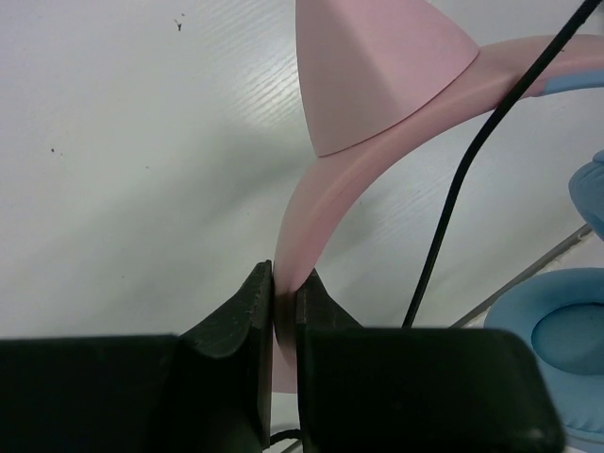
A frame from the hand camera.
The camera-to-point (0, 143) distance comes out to 25 centimeters.
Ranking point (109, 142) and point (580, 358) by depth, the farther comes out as point (109, 142).
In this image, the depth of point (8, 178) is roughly 26 centimeters.
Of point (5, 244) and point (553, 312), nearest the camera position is point (553, 312).
